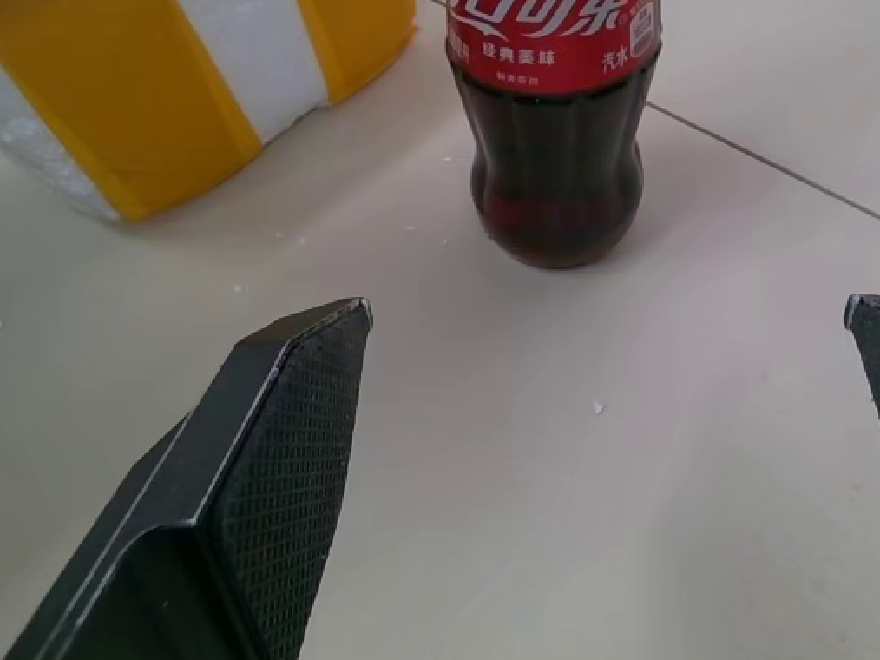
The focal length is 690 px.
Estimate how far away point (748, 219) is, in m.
0.242
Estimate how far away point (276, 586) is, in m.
0.066
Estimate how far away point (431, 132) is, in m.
0.283
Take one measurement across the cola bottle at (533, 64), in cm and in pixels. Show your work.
True size ≈ 5.2 cm
Opposite edges: (452, 67), (655, 62)
Size in the image = √((655 - 452)² + (67 - 62)²) = 203 px
